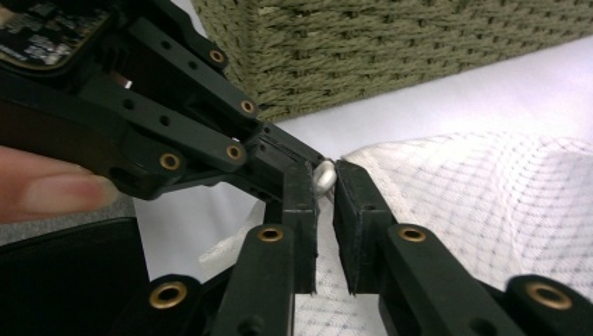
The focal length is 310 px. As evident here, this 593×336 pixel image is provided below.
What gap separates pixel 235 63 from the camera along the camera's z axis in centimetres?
18.6

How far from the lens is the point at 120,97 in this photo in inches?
2.77

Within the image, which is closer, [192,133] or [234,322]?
[234,322]

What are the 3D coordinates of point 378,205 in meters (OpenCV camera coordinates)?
(0.023, 0.011, 0.086)

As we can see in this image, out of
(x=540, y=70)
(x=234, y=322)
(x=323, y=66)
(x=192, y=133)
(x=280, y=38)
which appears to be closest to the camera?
(x=234, y=322)

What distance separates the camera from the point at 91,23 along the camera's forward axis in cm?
6.7

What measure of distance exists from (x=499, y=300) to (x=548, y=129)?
0.746 ft

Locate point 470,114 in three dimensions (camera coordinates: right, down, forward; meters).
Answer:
(0.134, -0.041, 0.231)

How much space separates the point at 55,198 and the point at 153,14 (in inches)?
2.13

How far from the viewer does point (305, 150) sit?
125 millimetres

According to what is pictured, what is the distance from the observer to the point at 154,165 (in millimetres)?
70

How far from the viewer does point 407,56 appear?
0.21m

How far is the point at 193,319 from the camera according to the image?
0.06 m

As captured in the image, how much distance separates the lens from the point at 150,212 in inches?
6.66

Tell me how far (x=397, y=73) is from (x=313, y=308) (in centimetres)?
16.9

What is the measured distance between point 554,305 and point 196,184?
88 millimetres

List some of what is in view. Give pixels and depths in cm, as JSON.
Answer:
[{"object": "green woven basket", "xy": [390, 48], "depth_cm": 19.6}]

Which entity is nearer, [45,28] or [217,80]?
[45,28]
